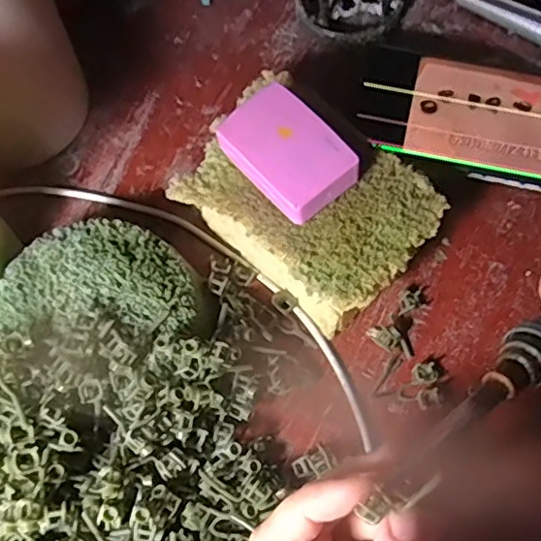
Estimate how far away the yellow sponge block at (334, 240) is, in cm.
33.3
